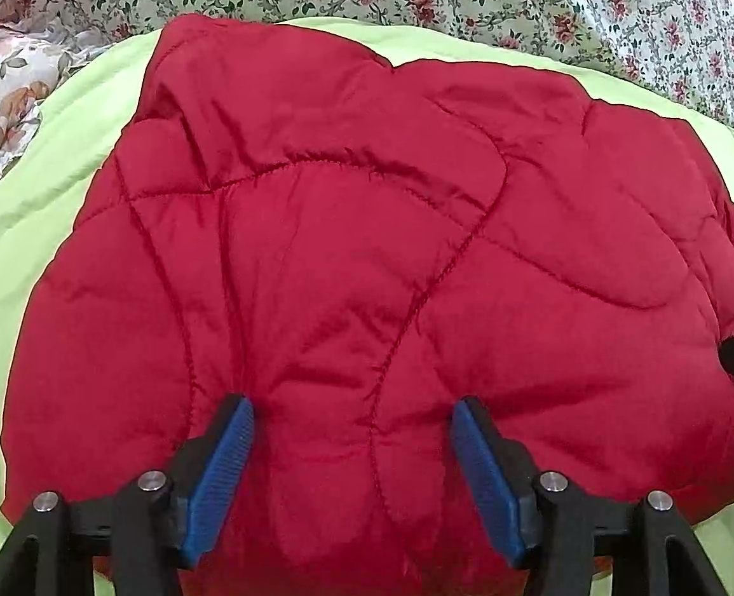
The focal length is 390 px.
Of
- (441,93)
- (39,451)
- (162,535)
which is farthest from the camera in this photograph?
(441,93)

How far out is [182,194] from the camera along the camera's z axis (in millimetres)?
135

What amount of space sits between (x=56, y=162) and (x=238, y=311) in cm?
31.4

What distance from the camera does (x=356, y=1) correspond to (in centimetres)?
38.7

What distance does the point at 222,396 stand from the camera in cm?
10.9

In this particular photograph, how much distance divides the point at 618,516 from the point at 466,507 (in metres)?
0.046

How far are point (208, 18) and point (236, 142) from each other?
116 millimetres

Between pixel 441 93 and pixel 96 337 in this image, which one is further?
pixel 441 93

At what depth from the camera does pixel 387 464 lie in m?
0.103

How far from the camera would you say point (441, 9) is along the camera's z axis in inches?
15.73

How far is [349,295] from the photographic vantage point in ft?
0.385

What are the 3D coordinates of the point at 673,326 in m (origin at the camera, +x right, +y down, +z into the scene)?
(0.120, 0.011, 0.119)

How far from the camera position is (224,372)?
0.366 feet

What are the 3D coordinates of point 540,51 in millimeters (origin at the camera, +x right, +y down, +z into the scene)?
(253, -356, 449)

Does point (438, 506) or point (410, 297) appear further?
point (410, 297)

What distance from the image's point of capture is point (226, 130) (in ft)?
0.494

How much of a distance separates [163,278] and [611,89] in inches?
24.29

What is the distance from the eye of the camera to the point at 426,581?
0.095 metres

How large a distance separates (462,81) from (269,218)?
16.0cm

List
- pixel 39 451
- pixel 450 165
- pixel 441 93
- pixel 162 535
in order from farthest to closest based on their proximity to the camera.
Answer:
pixel 441 93
pixel 450 165
pixel 39 451
pixel 162 535

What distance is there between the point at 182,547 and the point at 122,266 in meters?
0.097

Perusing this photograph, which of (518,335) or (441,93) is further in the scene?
(441,93)

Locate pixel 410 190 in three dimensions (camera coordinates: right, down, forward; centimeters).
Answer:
(1.7, -4.2, 14.8)
